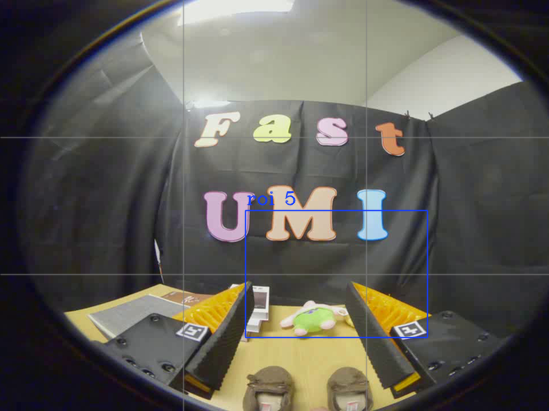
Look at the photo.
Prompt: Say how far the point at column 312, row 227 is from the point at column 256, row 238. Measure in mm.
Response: Approximately 321mm.

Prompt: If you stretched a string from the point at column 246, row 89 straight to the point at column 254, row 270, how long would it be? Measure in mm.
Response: Approximately 2422mm.

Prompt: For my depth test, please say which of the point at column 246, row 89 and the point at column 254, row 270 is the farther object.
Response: The point at column 246, row 89.

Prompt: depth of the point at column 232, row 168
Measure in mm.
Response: Approximately 1100mm.

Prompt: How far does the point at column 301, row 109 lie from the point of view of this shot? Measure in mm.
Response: Approximately 1117mm.

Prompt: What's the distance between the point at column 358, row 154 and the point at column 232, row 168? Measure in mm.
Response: Approximately 753mm.

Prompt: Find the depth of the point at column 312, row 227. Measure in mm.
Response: Approximately 975mm.

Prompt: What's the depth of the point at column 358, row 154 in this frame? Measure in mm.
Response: Approximately 1005mm.

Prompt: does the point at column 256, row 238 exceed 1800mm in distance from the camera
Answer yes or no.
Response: No.

